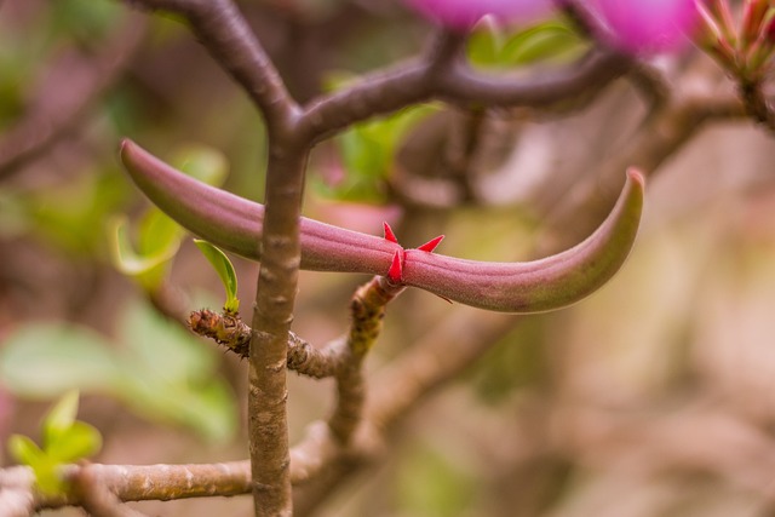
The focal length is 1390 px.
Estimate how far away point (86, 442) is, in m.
0.60
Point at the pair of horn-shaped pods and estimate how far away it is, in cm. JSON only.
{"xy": [390, 257], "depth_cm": 53.2}
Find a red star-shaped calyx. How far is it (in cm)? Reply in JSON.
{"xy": [402, 256], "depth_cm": 53.6}
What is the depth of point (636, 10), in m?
0.63
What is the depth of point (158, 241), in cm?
76.9
